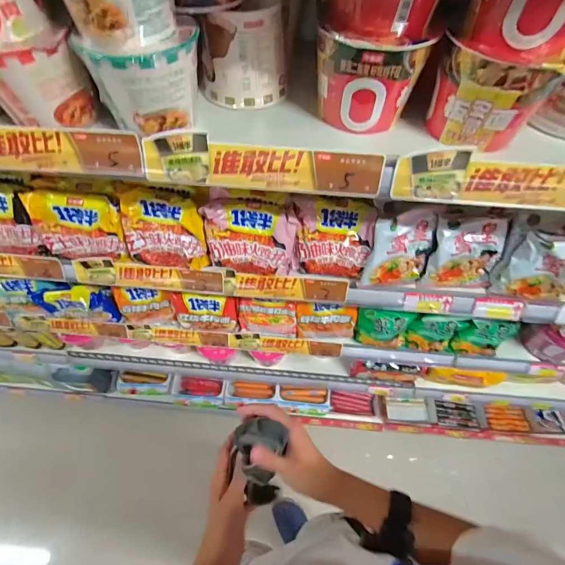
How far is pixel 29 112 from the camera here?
0.399m

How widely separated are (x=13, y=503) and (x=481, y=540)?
6.554 feet

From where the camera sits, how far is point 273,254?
1.962ft

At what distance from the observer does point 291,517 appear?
4.121ft

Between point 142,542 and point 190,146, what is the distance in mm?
1770

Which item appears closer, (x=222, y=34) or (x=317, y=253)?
(x=222, y=34)

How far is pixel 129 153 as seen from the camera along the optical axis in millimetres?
427

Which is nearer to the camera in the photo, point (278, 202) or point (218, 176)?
point (218, 176)

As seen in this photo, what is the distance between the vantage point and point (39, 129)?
41.6 cm

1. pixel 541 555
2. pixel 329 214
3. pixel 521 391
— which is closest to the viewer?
pixel 541 555

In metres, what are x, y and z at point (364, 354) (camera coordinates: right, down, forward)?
(0.246, 0.217, 1.012)

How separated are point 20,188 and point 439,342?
0.938 meters

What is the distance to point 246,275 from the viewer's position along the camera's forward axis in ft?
2.102

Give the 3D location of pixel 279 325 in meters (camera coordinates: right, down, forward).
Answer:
(-0.009, 0.109, 0.849)

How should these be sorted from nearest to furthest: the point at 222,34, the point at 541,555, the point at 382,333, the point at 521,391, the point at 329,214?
1. the point at 541,555
2. the point at 222,34
3. the point at 329,214
4. the point at 382,333
5. the point at 521,391

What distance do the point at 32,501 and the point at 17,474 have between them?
146 millimetres

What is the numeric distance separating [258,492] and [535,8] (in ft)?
2.134

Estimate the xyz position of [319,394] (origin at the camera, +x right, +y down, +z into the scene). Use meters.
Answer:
(0.150, 0.460, 1.359)

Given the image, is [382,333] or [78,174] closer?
[78,174]

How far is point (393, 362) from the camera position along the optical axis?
3.304ft

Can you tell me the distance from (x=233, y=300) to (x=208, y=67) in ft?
1.496

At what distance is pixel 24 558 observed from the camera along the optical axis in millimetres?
1399

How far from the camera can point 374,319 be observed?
794mm
